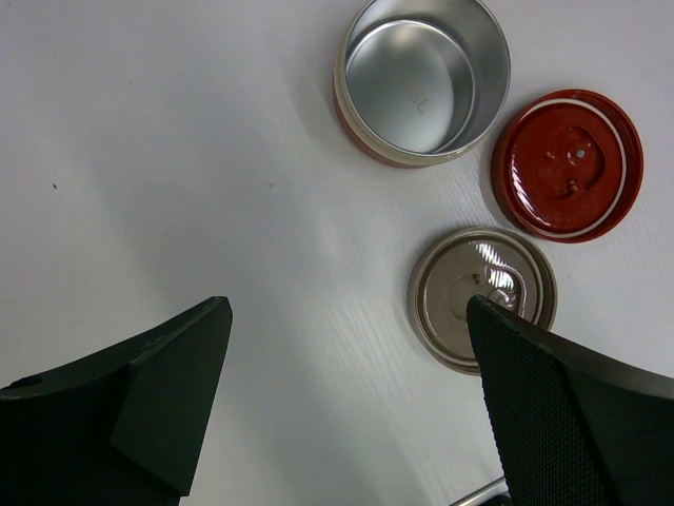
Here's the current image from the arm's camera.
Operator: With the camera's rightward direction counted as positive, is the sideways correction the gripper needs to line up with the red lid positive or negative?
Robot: Positive.
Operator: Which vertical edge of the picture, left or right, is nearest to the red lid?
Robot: Right.
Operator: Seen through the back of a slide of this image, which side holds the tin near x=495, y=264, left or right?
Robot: Left.
